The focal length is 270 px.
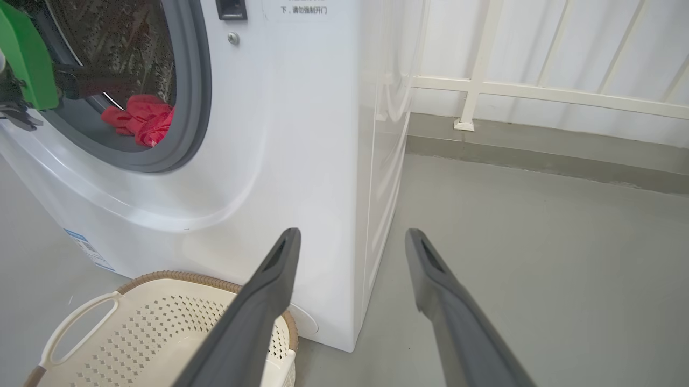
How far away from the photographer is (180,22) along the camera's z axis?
7.49 inches

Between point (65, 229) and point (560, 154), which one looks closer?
point (65, 229)

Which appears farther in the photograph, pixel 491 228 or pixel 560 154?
pixel 560 154

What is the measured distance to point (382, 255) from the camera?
1.949 ft

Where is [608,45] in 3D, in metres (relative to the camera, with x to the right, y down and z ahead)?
(0.828, -0.530, 0.773)

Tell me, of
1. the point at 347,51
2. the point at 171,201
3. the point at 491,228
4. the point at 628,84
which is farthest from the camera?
the point at 628,84

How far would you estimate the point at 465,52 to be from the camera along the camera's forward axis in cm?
90.0

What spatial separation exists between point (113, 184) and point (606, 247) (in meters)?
1.00

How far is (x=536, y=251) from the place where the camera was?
609 millimetres

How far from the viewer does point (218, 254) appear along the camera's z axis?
0.35 meters

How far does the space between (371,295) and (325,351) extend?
0.438 feet

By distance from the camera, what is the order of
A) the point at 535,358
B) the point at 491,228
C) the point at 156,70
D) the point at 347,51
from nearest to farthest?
the point at 347,51
the point at 535,358
the point at 156,70
the point at 491,228

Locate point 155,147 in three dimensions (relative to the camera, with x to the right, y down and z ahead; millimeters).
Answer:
(-206, -73, 285)

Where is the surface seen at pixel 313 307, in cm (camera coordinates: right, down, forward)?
(-4.1, 12.7, 35.9)

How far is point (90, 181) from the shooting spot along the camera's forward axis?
371 millimetres

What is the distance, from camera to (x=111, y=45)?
466mm

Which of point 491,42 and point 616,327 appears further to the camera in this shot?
point 491,42

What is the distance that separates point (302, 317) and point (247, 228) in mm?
168

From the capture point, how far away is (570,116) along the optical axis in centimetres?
95.9

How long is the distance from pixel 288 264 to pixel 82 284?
72.8 cm

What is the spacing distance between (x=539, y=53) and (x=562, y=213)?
552mm

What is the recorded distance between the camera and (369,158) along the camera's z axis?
0.24m

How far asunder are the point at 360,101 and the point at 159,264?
0.43 m
